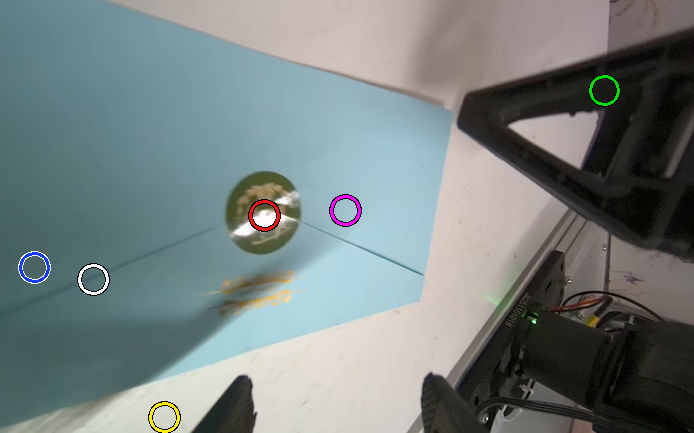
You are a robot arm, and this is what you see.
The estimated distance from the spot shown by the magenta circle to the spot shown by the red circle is four centimetres.
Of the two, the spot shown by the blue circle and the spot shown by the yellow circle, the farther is the spot shown by the yellow circle.
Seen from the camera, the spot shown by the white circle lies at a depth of nine centimetres.
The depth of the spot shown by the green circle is twelve centimetres.
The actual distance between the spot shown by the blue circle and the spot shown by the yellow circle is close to six centimetres.
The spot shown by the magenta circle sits fourteen centimetres from the camera.
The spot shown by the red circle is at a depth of twelve centimetres.
